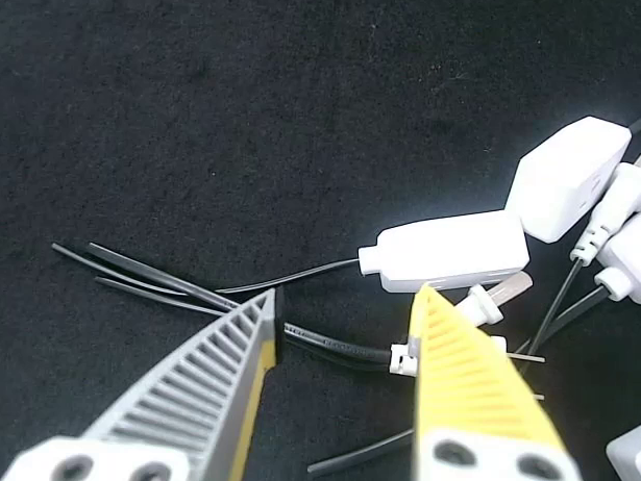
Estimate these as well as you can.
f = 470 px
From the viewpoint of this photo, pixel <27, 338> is 19 centimeters away.
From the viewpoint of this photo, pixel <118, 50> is 22 centimeters away.
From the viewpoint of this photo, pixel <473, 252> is 16 centimeters away.
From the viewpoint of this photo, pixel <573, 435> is 17 centimeters away.
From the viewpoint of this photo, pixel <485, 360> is 11 centimeters away.
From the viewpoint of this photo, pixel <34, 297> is 19 centimeters away.
